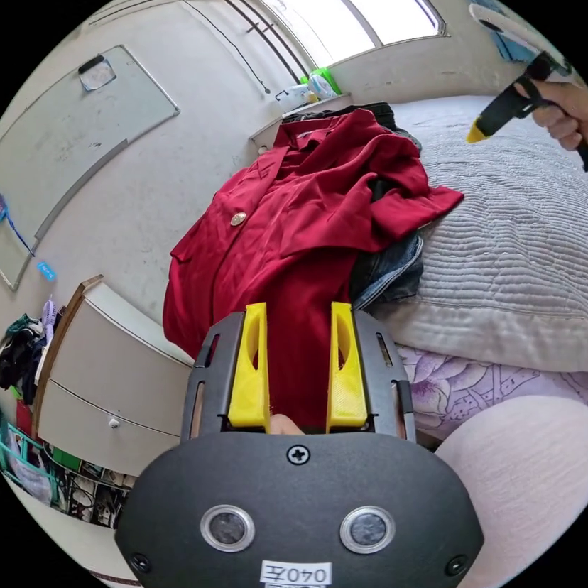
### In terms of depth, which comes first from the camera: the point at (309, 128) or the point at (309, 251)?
point at (309, 251)

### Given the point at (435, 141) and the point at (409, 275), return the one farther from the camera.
point at (435, 141)

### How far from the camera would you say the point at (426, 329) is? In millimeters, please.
165

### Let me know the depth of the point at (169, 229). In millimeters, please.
968

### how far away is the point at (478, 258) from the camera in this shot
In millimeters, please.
153

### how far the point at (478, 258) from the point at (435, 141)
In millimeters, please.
492

